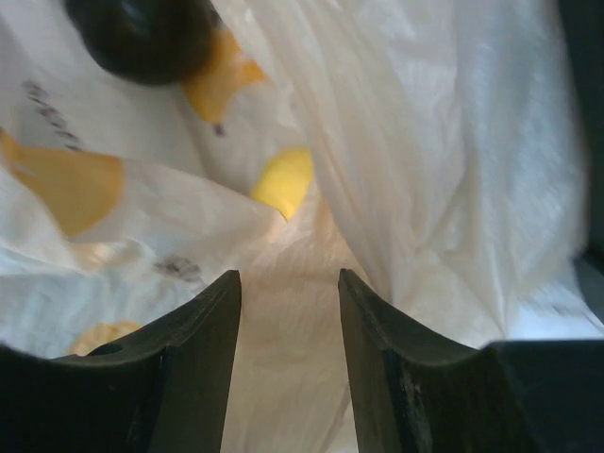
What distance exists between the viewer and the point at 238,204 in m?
0.181

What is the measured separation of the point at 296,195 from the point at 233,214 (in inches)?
1.27

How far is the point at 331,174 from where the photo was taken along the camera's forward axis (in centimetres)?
17.5

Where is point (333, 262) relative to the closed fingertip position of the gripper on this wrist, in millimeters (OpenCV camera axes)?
(20, -3, 28)

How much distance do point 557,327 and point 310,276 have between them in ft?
0.495

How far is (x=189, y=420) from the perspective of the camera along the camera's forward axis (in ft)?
0.260

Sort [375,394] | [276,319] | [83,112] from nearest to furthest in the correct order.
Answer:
[375,394], [276,319], [83,112]

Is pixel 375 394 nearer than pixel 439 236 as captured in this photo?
Yes

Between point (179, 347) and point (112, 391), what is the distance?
0.026m

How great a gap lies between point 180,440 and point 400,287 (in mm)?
128

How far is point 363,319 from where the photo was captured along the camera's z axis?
0.093m

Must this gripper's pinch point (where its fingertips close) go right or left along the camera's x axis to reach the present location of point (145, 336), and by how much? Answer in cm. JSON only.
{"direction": "left", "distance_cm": 2.9}

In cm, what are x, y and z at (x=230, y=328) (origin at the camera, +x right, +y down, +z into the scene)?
(-2.5, 3.3, 12.3)

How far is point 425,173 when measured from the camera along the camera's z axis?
184 mm

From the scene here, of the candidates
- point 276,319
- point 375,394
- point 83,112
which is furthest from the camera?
point 83,112

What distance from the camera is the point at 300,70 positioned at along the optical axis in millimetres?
179

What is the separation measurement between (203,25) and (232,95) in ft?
0.127

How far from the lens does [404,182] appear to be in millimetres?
182

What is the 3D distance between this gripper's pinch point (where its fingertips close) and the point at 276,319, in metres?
0.037

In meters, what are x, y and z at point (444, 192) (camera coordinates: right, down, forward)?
(0.070, -0.018, 0.185)

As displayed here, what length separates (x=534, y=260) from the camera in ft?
0.636

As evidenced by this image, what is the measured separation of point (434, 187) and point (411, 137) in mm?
27

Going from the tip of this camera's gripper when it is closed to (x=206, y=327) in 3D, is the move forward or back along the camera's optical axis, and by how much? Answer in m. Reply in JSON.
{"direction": "back", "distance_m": 0.056}

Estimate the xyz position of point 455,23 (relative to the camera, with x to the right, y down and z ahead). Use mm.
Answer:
(73, -99, 177)

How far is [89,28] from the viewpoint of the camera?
0.621 ft

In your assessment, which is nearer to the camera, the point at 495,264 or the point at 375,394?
the point at 375,394
